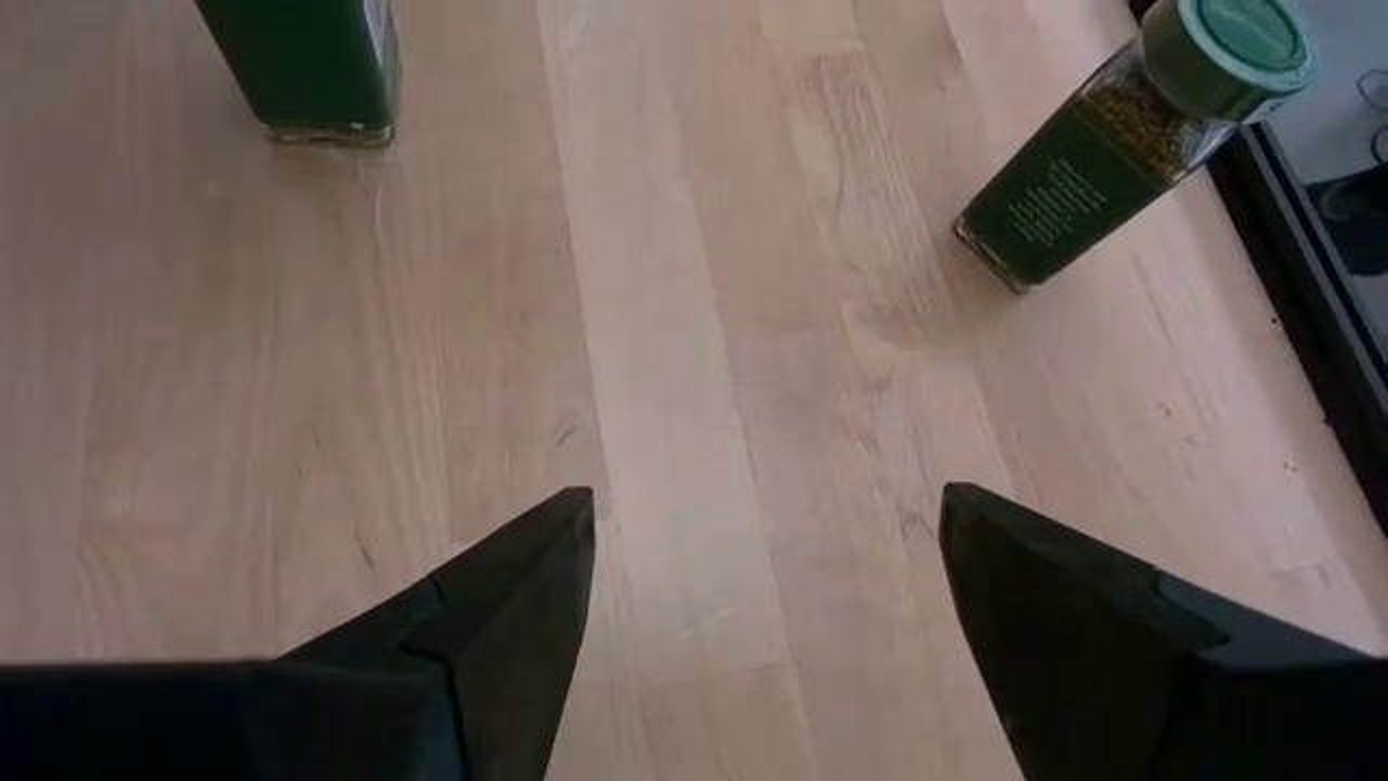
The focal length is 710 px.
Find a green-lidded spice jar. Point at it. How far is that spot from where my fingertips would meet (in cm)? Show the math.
Where the fingertips would meet: at (765, 515), depth ≈ 10.9 cm
Green-lidded spice jar: at (1217, 57), depth ≈ 18.2 cm
Forward = object depth - fingertip depth = 18.2 - 10.9 = 7.3 cm
Right of the fingertips ≈ 12.6 cm
Down from the fingertips ≈ -10.7 cm
Straight-line distance = √(forward² + right² + down²) = √(7.3² + 12.6² + (-10.7)²) = 18.1 cm
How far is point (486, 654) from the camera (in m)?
0.067
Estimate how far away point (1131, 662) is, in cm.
6.5
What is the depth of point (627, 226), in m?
0.251
